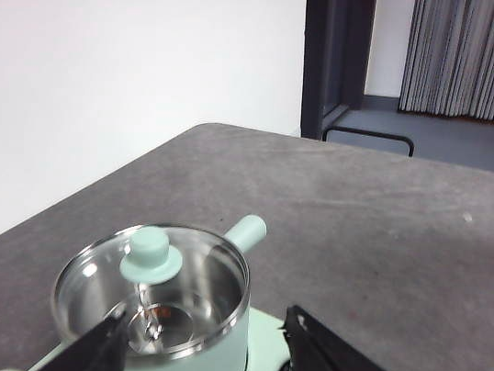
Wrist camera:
> How wide do my fingers need to spread to hold the mint-green knob near <151, 261>?
[a] 6.9cm
[b] 18.7cm
[c] 4.2cm
[d] 11.4cm
[c] 4.2cm
> How far from the camera would you say the mint-green knob near <151, 261> is?
[a] 31.6cm
[b] 50.9cm
[c] 12.2cm
[d] 19.7cm
[a] 31.6cm
